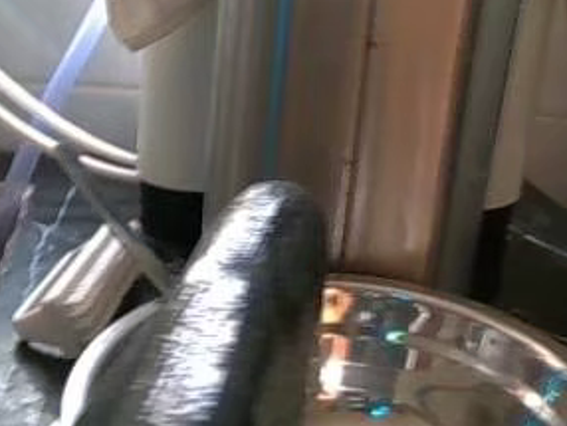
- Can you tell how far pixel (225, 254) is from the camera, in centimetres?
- Around 7.6 centimetres.
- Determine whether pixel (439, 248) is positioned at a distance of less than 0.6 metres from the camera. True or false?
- True.
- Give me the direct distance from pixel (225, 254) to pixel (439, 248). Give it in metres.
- Around 0.237 metres.
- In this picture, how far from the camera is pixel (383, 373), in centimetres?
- Around 25.7 centimetres.
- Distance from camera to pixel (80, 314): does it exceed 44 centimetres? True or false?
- False.
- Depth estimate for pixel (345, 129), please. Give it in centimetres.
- Around 28.5 centimetres.
